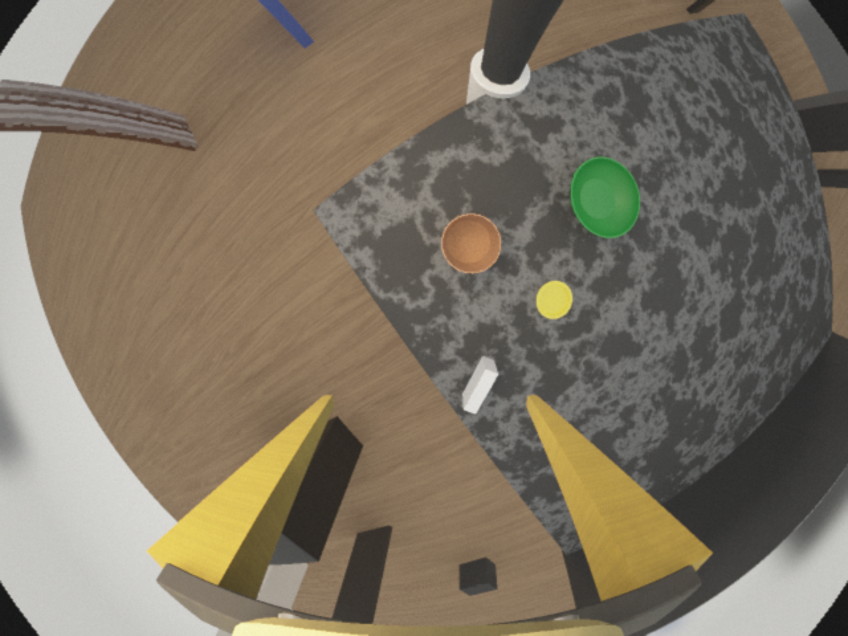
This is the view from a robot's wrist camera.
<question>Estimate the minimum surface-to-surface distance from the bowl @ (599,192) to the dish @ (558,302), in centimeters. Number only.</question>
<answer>9</answer>
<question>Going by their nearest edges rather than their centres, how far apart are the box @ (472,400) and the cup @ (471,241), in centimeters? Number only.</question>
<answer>14</answer>
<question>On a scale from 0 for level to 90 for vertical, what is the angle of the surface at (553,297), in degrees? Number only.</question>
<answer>0</answer>
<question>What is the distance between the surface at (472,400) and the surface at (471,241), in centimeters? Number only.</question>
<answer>24</answer>
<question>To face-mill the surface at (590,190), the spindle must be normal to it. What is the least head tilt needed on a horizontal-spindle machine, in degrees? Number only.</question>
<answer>89</answer>
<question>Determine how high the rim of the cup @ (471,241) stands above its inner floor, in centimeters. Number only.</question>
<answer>6</answer>
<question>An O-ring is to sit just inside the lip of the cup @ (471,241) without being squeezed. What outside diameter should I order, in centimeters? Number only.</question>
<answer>7</answer>
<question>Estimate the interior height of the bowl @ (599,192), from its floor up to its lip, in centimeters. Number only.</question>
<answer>3</answer>
